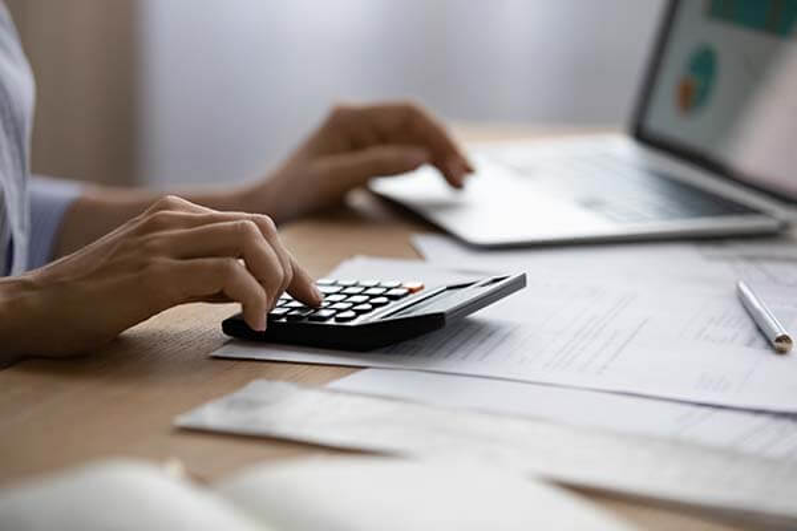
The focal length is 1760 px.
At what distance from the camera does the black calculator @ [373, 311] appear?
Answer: 90.4 centimetres
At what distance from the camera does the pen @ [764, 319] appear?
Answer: 93.6 centimetres
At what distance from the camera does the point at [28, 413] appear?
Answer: 81.7 centimetres
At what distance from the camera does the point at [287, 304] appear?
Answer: 92.2 centimetres
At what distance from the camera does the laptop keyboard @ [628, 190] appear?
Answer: 121.6 centimetres
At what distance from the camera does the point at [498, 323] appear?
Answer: 93.4 centimetres
